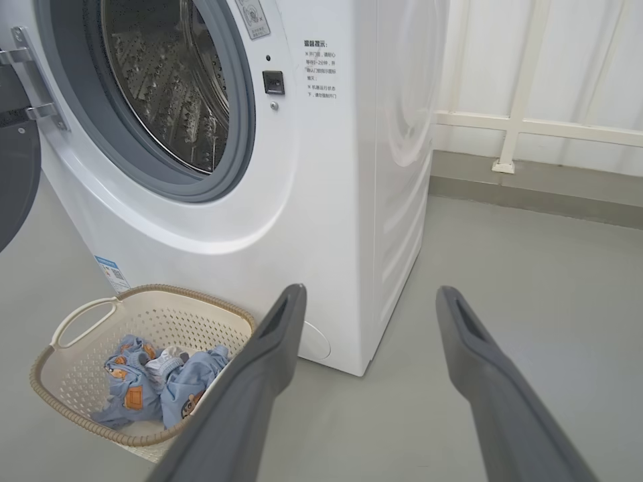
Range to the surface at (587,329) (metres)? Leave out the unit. 0.560
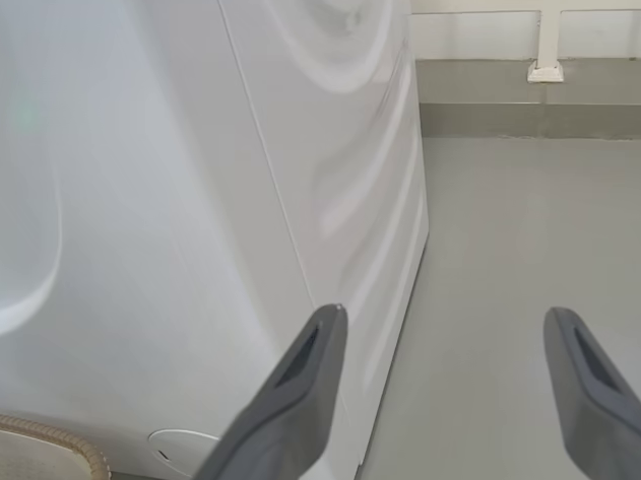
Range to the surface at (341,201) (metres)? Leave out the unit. 0.381
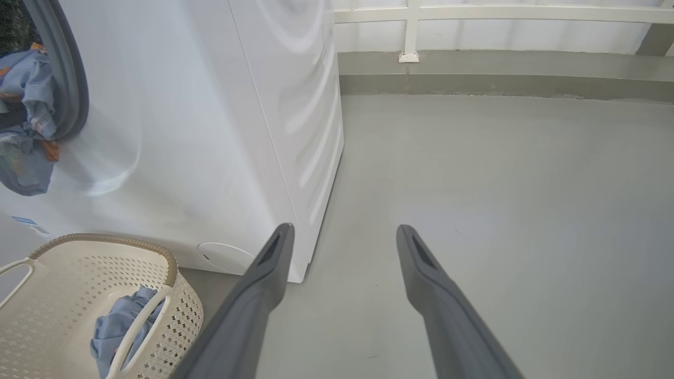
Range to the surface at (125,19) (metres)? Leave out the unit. 0.161
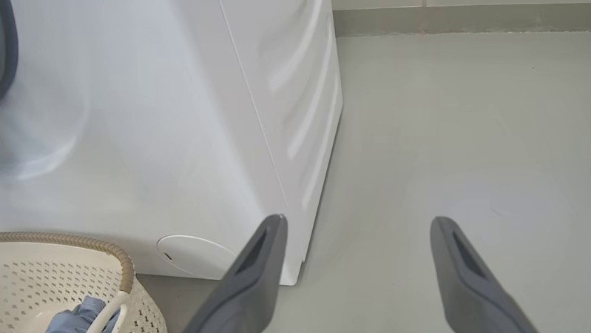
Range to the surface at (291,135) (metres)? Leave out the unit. 0.428
